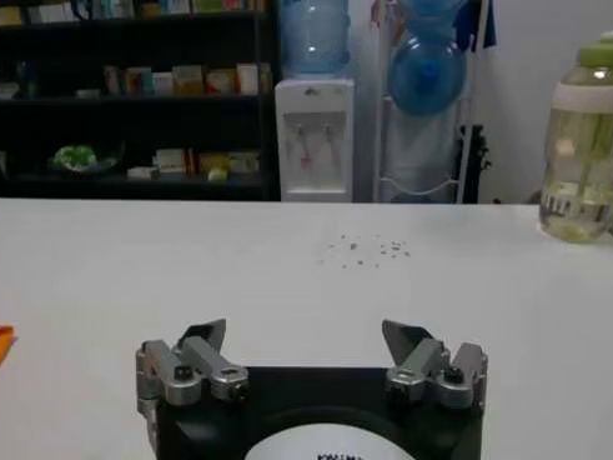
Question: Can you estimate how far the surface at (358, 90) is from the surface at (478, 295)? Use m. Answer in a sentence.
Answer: The 3D distance between the surface at (478, 295) and the surface at (358, 90) comes to 1.56 metres.

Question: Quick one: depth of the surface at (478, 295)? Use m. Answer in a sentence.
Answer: In camera coordinates, the surface at (478, 295) has a depth of 0.44 metres.

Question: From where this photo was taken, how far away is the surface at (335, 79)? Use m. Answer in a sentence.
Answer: As far as I can tell, the surface at (335, 79) is 1.55 metres from the camera.

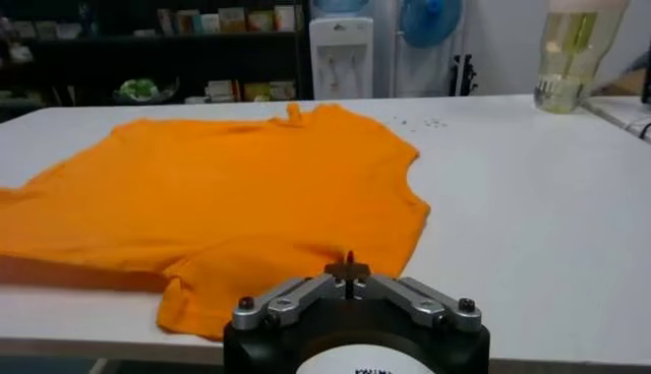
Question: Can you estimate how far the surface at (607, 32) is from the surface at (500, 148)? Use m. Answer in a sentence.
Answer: The 3D distance between the surface at (500, 148) and the surface at (607, 32) comes to 0.26 metres.

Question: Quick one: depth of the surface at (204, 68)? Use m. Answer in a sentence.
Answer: In camera coordinates, the surface at (204, 68) has a depth of 2.04 metres.

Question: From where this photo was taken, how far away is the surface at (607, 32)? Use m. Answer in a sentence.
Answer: As far as I can tell, the surface at (607, 32) is 0.52 metres from the camera.

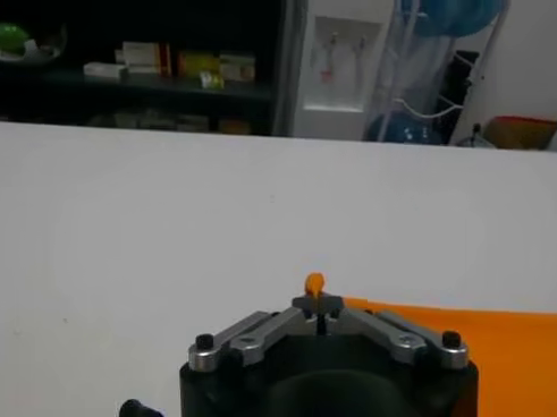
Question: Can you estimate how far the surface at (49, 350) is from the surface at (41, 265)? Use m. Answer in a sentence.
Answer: The 3D distance between the surface at (41, 265) and the surface at (49, 350) comes to 0.07 metres.

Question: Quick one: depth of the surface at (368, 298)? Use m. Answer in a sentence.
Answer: In camera coordinates, the surface at (368, 298) has a depth of 0.26 metres.

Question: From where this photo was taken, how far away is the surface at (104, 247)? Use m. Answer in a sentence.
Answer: As far as I can tell, the surface at (104, 247) is 0.28 metres from the camera.

